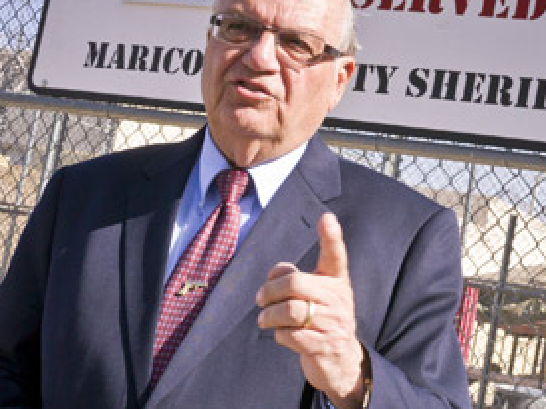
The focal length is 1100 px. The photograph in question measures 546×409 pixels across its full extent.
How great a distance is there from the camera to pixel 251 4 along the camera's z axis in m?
2.18

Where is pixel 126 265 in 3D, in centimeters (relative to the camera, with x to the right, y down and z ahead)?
(-28, 12, 213)

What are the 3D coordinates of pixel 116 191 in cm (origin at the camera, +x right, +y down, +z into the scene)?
(-32, -3, 229)

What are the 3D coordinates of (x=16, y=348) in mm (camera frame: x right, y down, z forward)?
(-511, 287, 2249)

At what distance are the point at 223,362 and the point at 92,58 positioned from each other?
6.41 ft

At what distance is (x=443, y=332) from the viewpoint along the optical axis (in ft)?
6.69

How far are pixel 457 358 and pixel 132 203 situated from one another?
72cm

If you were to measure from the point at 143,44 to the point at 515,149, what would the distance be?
1283 millimetres

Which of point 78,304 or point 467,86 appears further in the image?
point 467,86

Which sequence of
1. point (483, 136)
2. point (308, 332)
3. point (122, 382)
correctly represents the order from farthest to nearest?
point (483, 136) → point (122, 382) → point (308, 332)

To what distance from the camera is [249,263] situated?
204 cm

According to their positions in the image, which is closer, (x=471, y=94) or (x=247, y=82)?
(x=247, y=82)

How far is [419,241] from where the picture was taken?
6.96ft

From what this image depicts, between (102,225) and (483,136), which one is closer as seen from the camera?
(102,225)

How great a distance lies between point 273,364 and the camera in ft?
6.58

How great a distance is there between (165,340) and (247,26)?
638mm

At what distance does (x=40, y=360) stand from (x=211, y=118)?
591mm

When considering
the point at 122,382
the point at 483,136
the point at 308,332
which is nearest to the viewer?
the point at 308,332

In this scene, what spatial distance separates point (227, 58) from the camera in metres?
2.19

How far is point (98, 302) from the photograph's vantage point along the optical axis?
2.11m

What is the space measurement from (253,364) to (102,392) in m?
0.28

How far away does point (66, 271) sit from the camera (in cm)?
218

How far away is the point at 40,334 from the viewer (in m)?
2.23
